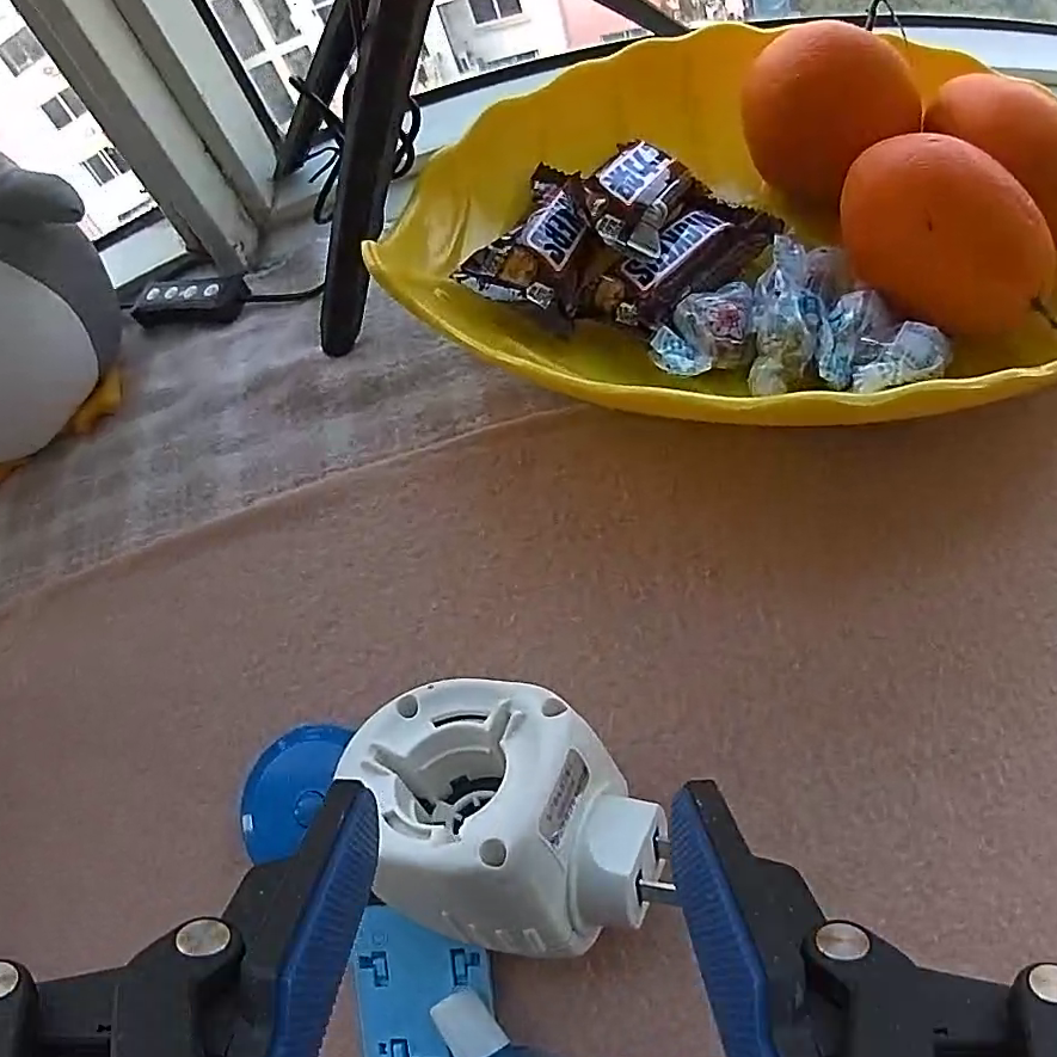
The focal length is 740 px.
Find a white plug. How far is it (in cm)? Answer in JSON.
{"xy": [514, 836], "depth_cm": 13.3}
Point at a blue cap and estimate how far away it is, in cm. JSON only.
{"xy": [294, 772], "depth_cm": 19.4}
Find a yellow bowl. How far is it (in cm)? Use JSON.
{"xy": [667, 93], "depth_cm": 25.0}
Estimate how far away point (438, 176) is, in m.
0.230
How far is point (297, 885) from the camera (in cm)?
8.7
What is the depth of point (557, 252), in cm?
22.1
